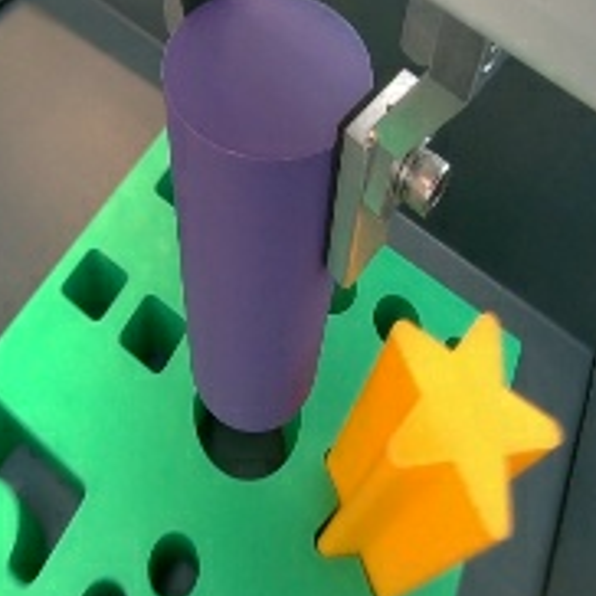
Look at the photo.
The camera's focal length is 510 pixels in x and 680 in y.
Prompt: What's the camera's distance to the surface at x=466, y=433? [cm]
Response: Approximately 15.4cm

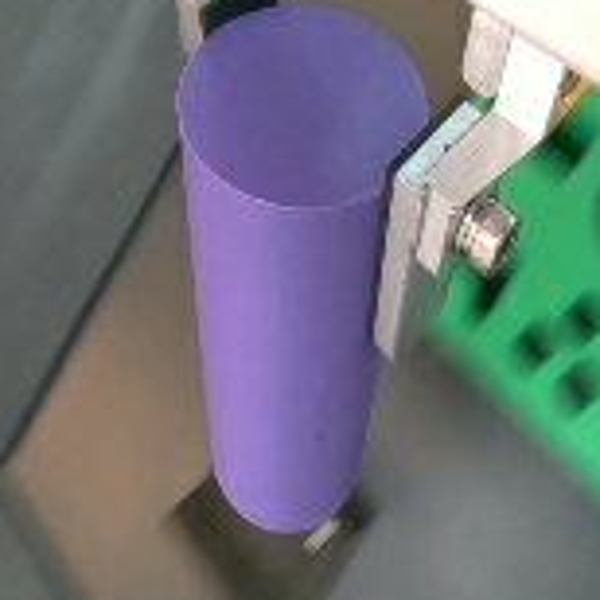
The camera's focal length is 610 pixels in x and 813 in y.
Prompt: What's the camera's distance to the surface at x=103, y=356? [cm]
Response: Approximately 54.8cm

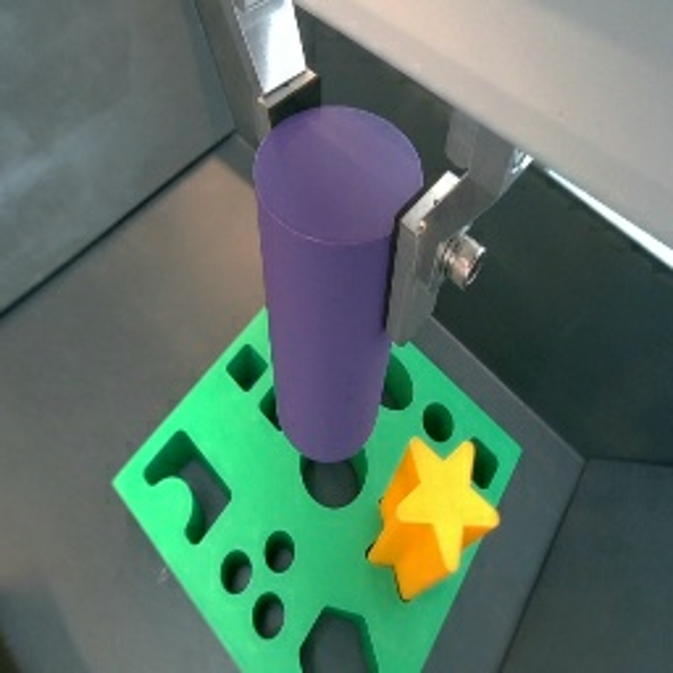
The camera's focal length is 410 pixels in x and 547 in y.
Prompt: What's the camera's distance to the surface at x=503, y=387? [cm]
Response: Approximately 41.3cm

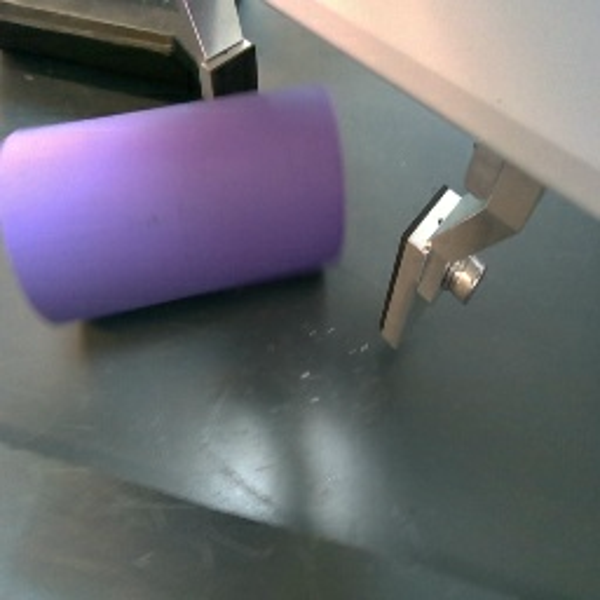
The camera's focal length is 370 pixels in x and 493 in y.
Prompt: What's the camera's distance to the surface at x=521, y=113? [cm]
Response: Approximately 6.0cm

